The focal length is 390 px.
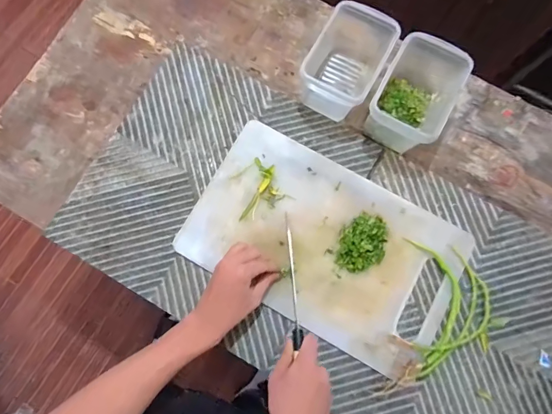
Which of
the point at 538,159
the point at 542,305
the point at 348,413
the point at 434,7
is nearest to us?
the point at 348,413

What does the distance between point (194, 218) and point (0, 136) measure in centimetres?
36.4

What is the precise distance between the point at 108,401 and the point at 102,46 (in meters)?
0.575

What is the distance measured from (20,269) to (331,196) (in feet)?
4.408

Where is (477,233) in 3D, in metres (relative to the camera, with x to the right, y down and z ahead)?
(0.305, 0.040, 0.642)

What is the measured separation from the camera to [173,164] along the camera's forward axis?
2.027ft

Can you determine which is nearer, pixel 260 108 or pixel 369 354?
pixel 369 354

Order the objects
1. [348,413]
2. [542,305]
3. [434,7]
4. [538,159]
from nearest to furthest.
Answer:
1. [348,413]
2. [542,305]
3. [538,159]
4. [434,7]

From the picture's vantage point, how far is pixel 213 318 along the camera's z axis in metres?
0.495

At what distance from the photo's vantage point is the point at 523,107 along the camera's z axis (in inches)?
27.75

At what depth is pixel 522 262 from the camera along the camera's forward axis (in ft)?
2.083

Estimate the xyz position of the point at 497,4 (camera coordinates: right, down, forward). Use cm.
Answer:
(62.4, -57.8, 119.4)

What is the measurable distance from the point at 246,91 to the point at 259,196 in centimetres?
18.7

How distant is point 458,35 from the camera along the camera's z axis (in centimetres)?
129.1

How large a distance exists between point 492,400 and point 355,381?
7.54 inches

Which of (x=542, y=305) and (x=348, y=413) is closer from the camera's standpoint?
(x=348, y=413)

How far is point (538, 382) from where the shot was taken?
0.595 metres

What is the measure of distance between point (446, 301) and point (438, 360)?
0.275 feet

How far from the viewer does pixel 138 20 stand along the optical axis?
679 millimetres

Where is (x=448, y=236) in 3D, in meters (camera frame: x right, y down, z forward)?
(0.255, 0.044, 0.622)

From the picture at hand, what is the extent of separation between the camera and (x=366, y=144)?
658mm

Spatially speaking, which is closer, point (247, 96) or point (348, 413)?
point (348, 413)

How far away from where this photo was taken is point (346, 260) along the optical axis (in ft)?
1.956
